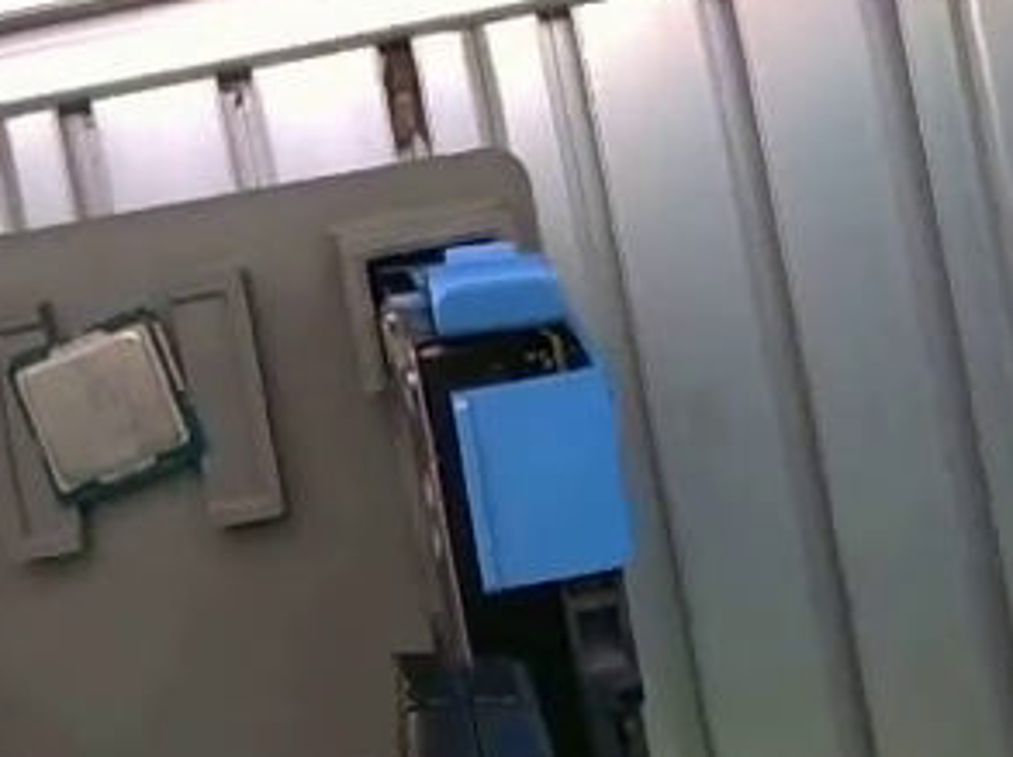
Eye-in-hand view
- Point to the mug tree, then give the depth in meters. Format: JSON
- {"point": null, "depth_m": null}
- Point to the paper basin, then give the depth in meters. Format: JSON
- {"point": null, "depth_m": null}
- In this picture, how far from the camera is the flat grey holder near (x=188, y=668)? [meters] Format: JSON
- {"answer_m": 0.328}
